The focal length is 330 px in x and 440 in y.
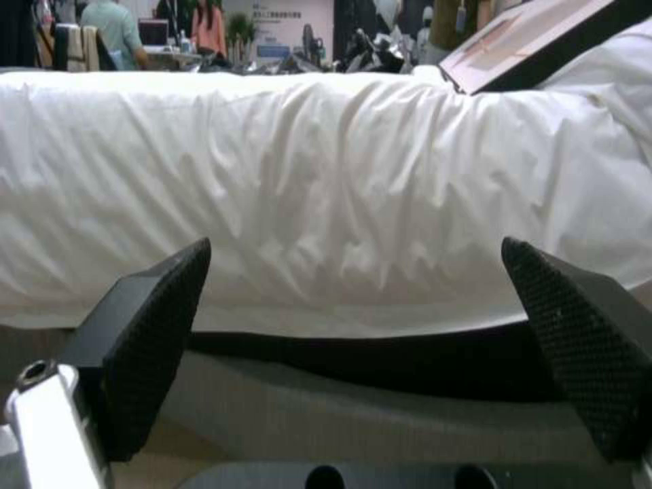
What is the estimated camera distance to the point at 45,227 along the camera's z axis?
20.25 inches

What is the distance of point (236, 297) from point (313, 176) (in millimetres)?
185

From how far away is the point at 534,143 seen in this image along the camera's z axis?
414 mm

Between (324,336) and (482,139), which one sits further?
(324,336)

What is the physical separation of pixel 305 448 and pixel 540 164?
1.636 ft

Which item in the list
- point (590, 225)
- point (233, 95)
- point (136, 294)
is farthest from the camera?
point (233, 95)

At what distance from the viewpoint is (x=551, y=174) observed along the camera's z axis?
40.4 centimetres

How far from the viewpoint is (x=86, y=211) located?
1.643 ft

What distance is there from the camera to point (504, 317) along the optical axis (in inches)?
17.11

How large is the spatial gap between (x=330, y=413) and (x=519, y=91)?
0.48 meters

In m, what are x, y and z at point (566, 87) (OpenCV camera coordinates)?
(0.328, -0.163, 0.453)

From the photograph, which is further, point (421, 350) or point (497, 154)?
point (421, 350)

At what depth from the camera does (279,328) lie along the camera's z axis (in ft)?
1.71

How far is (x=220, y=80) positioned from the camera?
0.49 metres

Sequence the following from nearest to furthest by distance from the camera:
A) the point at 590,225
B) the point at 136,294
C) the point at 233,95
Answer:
1. the point at 136,294
2. the point at 590,225
3. the point at 233,95

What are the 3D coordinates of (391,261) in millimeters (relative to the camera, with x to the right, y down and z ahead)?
(87, 17, 453)

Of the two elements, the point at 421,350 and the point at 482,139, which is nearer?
the point at 482,139

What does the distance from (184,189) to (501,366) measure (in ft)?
1.74

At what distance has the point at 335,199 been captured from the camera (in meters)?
0.46

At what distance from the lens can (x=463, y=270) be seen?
17.08 inches

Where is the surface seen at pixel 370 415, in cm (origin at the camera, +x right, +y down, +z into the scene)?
(7.1, 21.0, 54.8)

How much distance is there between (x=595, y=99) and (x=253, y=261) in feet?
1.58

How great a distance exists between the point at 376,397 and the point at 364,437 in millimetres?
56
